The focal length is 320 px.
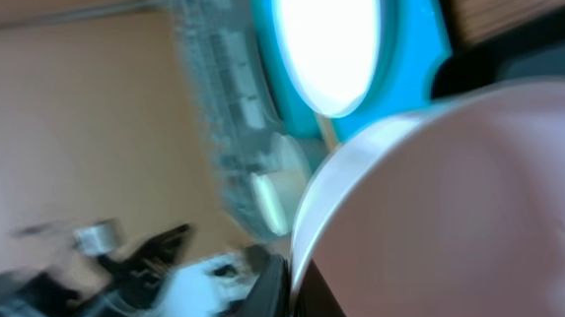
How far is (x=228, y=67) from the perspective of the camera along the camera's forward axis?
47.9cm

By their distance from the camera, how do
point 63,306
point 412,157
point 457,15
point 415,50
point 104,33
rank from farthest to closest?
point 104,33 > point 63,306 > point 415,50 > point 457,15 > point 412,157

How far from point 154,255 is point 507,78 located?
397mm

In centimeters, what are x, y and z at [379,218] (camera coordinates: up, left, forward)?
(-2.1, -3.4, 11.0)

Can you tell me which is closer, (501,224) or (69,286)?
(501,224)

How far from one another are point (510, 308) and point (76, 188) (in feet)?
3.427

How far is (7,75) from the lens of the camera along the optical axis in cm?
85.0

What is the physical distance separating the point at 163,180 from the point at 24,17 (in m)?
0.532

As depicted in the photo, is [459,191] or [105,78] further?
[105,78]

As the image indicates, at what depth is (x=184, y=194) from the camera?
993 mm

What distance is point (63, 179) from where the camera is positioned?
90.8 centimetres

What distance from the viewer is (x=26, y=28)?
0.851 meters

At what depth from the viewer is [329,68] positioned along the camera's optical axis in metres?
0.330

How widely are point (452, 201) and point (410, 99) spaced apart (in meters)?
0.145

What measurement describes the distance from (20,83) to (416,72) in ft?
3.363

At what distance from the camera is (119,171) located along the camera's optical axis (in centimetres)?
94.5

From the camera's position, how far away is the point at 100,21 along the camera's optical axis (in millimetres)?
895

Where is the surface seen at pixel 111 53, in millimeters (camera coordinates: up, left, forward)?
(298, 484, 912)

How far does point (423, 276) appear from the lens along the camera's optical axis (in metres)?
0.122

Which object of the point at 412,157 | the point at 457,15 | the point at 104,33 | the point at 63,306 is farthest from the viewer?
the point at 104,33

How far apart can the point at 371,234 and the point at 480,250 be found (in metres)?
0.047

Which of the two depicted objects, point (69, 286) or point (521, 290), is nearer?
point (521, 290)

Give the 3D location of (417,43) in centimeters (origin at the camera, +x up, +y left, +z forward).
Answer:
(8.0, -9.4, 21.8)
